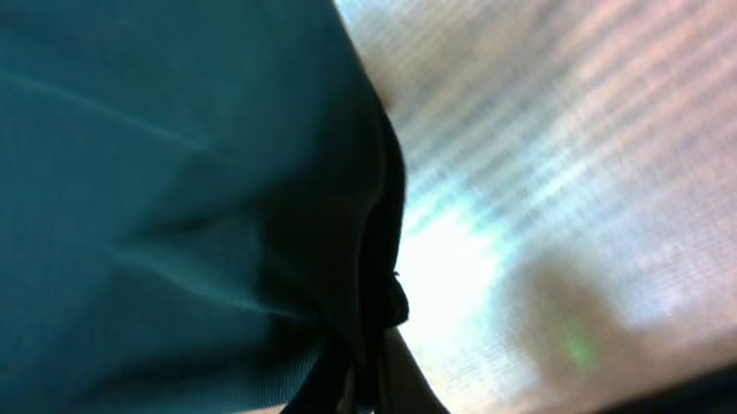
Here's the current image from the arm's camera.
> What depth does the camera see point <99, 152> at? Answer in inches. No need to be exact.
6 inches
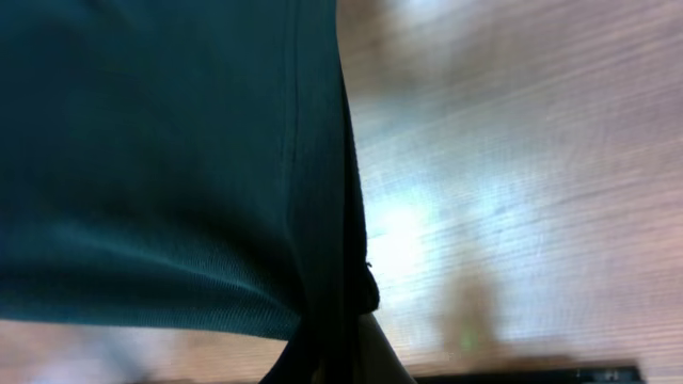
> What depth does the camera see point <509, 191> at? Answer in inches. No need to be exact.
11 inches
